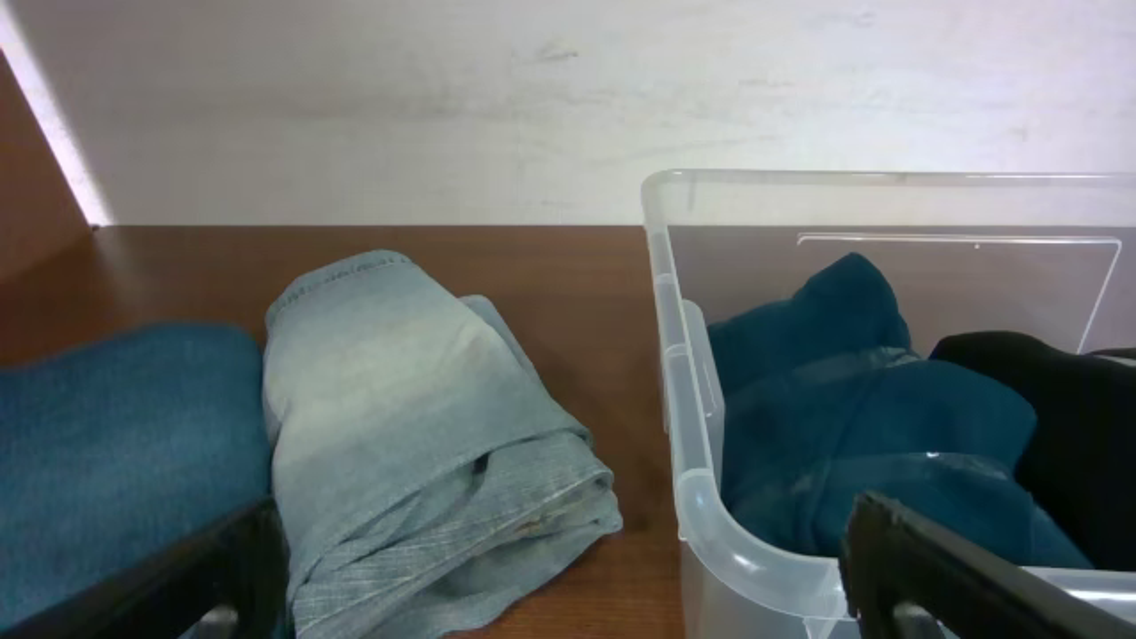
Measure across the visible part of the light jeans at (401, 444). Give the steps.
True span ≈ 15.0 cm
Endpoints: (274, 462), (574, 420)
Apparent span = √((574 - 274)² + (462 - 420)²) = 303 px
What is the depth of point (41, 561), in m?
0.212
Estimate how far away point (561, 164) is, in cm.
59.1
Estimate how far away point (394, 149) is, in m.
0.589
